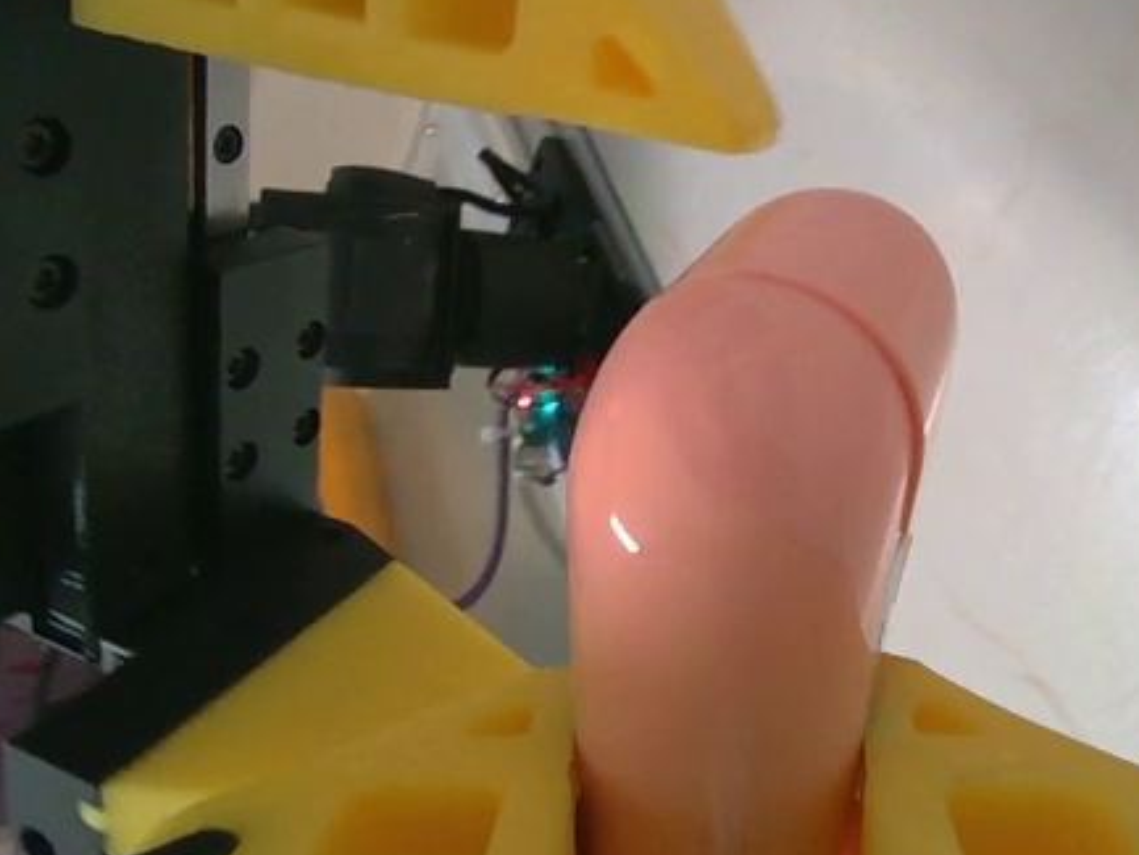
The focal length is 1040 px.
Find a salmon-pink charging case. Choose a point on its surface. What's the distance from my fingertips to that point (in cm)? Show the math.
Where the fingertips would meet: pixel (722, 719), depth: about 9.4 cm
Salmon-pink charging case: pixel (761, 403), depth: about 6.6 cm
Ahead = object depth - fingertip depth = 6.6 - 9.4 = -2.8 cm
Right of the fingertips: about 0.2 cm
Down from the fingertips: about -3.0 cm
Total distance = sqrt(ahead^2 + right^2 + down^2) = sqrt((-2.8)^2 + 0.2^2 + (-3.0)^2) = 4.1 cm
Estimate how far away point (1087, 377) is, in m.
0.258
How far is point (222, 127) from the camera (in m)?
0.144
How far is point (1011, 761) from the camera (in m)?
0.072
